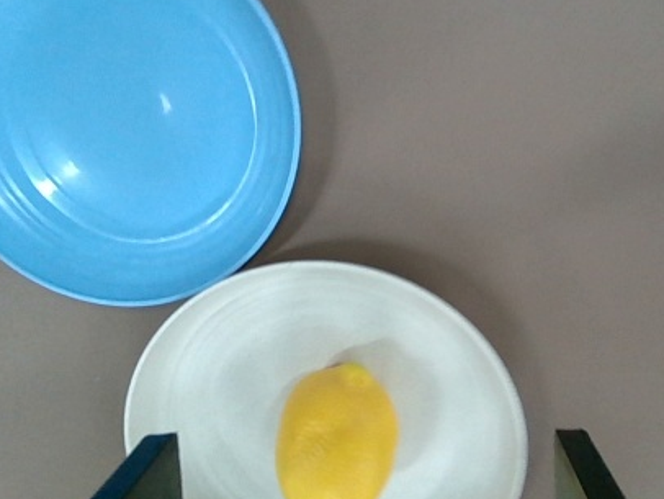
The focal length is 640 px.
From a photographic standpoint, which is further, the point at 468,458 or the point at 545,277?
the point at 468,458

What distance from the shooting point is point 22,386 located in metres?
0.410

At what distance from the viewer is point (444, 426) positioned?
359 millimetres

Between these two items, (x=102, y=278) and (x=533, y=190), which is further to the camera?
(x=102, y=278)

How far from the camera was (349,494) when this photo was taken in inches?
11.94

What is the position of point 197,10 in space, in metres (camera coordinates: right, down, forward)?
(-0.065, -0.117, 0.312)

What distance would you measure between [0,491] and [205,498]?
143 millimetres

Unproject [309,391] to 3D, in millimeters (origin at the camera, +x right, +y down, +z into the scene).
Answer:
(-10, 71, 328)

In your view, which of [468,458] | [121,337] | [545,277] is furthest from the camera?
[121,337]

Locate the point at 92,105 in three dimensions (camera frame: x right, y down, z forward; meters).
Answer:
(-0.123, -0.075, 0.340)

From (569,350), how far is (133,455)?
26.8 centimetres

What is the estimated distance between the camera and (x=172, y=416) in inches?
14.74

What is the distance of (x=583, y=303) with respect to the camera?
0.336m

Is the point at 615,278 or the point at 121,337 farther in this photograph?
the point at 121,337

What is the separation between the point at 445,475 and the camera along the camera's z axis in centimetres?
36.7

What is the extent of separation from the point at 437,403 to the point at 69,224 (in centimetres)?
22.2

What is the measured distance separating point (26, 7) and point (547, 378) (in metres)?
0.337

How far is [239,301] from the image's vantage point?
0.344 metres

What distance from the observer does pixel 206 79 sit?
32.5cm

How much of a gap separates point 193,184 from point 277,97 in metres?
0.068

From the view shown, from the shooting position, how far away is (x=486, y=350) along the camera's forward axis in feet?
1.054

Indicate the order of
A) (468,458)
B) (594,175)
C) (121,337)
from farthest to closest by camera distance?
1. (121,337)
2. (468,458)
3. (594,175)

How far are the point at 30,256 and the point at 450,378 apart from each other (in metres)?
0.234
